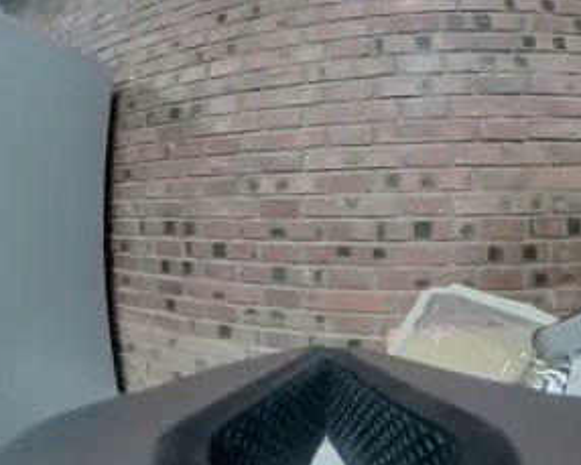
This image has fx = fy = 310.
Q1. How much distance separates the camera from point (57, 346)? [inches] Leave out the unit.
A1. 29.6

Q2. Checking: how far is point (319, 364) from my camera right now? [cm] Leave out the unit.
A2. 10.1

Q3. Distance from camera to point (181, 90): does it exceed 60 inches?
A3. No

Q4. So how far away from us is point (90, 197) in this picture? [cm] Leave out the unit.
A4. 86.3

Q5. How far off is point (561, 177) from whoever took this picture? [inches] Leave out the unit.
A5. 22.0

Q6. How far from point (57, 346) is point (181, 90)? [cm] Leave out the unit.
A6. 83.4

